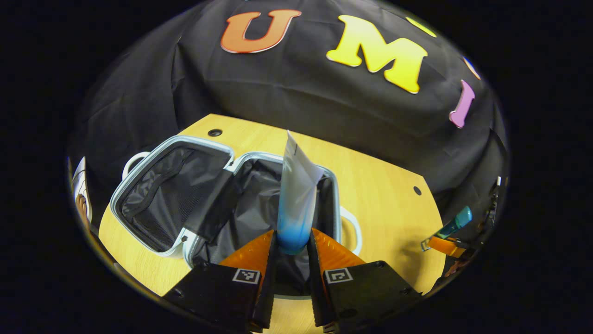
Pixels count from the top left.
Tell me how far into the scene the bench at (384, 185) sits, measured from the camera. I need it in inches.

16.7 in, roughly.

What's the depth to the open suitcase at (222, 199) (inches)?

Depth: 8.6 in.

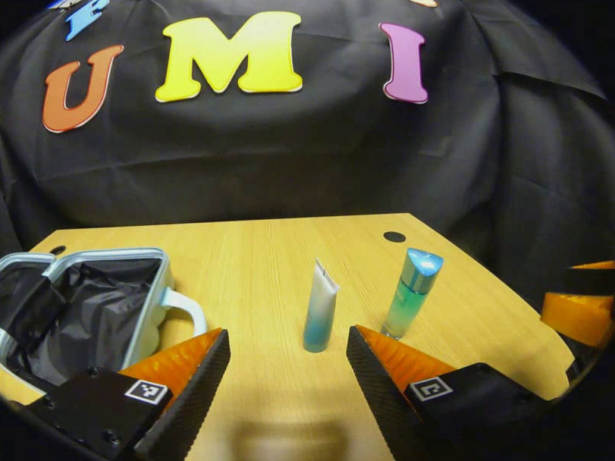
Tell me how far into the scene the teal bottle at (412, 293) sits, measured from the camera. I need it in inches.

7.9 in, roughly.

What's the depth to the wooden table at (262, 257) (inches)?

Depth: 16.5 in.

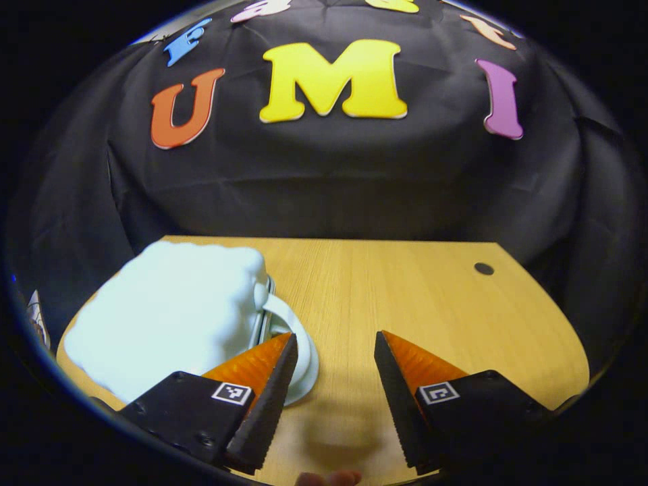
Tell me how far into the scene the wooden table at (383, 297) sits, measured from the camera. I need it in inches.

12.8 in, roughly.

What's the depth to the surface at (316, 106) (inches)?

Depth: 14.9 in.

